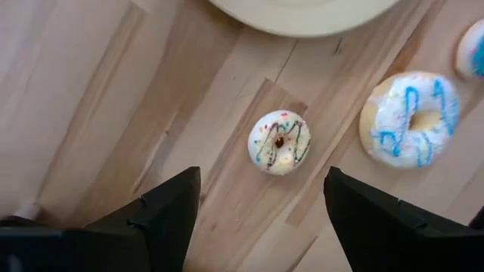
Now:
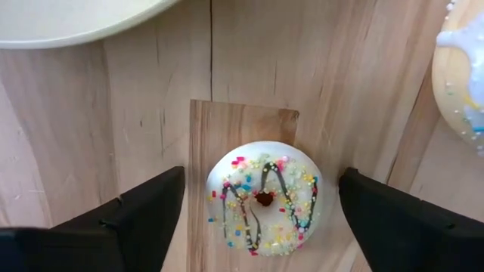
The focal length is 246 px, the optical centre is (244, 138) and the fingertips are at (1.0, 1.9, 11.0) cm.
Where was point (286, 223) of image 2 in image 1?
[289, 156]
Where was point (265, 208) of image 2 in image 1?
[277, 147]
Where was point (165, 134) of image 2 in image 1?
[243, 89]
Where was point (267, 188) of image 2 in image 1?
[291, 133]
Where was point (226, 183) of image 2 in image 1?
[275, 123]
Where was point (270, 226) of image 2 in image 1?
[280, 156]
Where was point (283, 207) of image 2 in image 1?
[290, 147]
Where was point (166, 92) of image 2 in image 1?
[257, 67]
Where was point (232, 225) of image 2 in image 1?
[266, 147]
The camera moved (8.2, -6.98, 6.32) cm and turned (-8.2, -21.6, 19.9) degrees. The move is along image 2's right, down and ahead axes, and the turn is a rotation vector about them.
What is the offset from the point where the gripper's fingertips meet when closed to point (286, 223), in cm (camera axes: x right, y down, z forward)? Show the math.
In image 1: (289, 156)
Lens distortion: small
Corrected for the turn = (289, 156) rotated by (8.2, 21.6, -19.9) degrees = (394, 84)
Parallax in y = 84 - 223 = -139 px
Pixels from centre = 84 - 138 = -54 px
Depth = (focal length * move down - pixels from centre * move ahead) / parallax = (246 * (-6.98) - (-54) * 6.32) / (-139) = (-1717.08 - (-341.28)) / (-139) = -1375.8 / (-139) = 9.9 cm
Right of the camera = (x - centre x) * depth / focal length = (286 - 244) * 9.9 / 246 = 1.7 cm
Down from the camera = (y - centre y) * depth / focal length = (223 - 138) * 9.9 / 246 = 3.4 cm
From the fingertips = (right, down, depth) - fingertips = (1.7, 3.4, 9.9) - (1.0, 1.9, 11.0) = (0.7, 1.5, -1.1) cm
Is that point where the fingertips would close? maybe
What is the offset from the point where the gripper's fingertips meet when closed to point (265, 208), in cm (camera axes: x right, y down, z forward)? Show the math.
In image 1: (277, 147)
Lens distortion: small
Corrected for the turn = (277, 147) rotated by (8.2, 21.6, -19.9) degrees = (375, 80)
Parallax in y = 80 - 208 = -128 px
Pixels from centre = 80 - 138 = -58 px
Depth = (focal length * move down - pixels from centre * move ahead) / parallax = (246 * (-6.98) - (-58) * 6.32) / (-128) = (-1717.08 - (-366.56)) / (-128) = -1350.52 / (-128) = 10.6 cm
Right of the camera = (x - centre x) * depth / focal length = (265 - 244) * 10.6 / 246 = 0.9 cm
Down from the camera = (y - centre y) * depth / focal length = (208 - 138) * 10.6 / 246 = 3.0 cm
From the fingertips = (right, down, depth) - fingertips = (0.9, 3.0, 10.6) - (1.0, 1.9, 11.0) = (-0.1, 1.1, -0.4) cm
Is that point where the fingertips would close? yes
